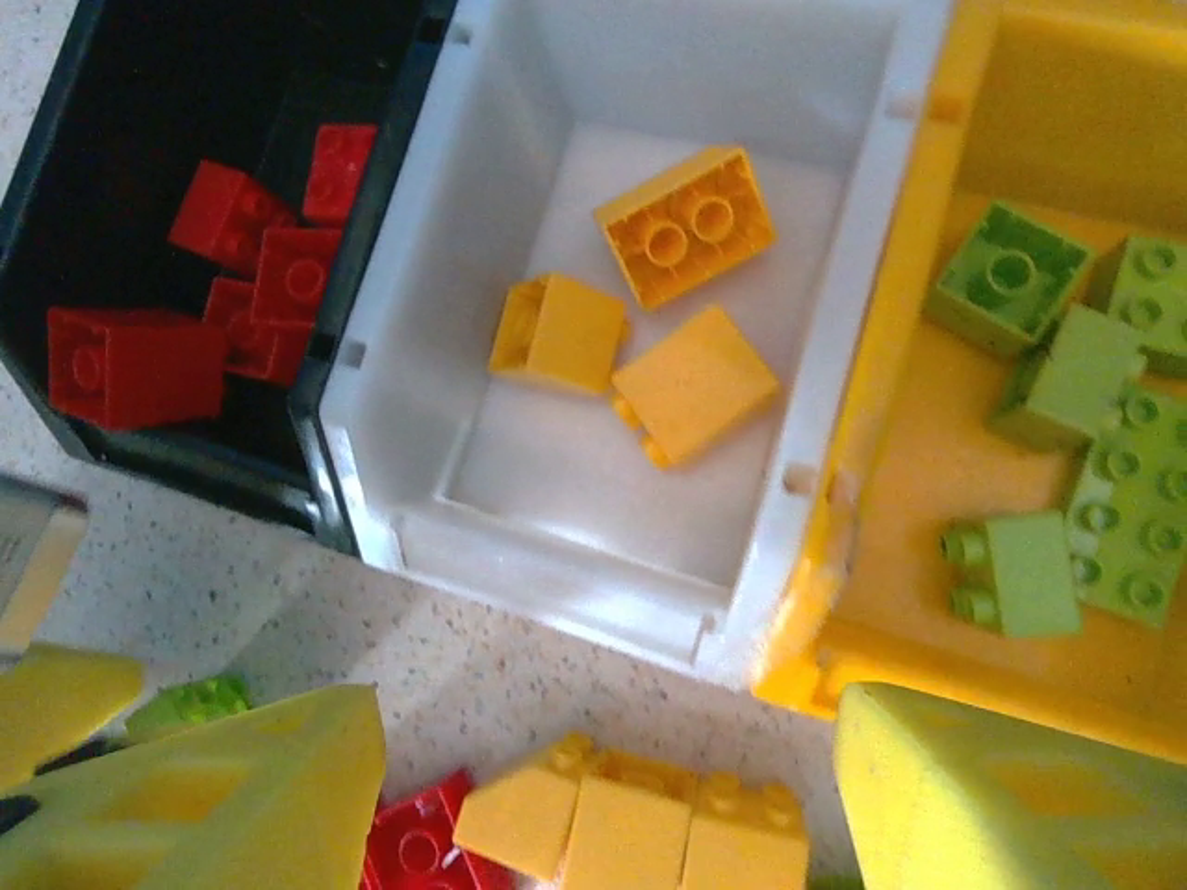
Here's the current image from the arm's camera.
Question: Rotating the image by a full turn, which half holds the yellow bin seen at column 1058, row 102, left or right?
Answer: right

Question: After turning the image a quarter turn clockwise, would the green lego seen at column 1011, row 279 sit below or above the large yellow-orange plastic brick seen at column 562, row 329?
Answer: below

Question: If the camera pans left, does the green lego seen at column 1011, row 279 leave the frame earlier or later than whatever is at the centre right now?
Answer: earlier

